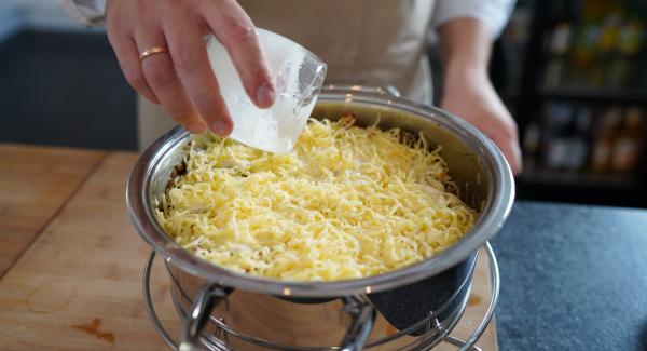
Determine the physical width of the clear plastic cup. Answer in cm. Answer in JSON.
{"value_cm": 8.6}
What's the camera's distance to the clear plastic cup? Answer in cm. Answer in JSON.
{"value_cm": 66.3}
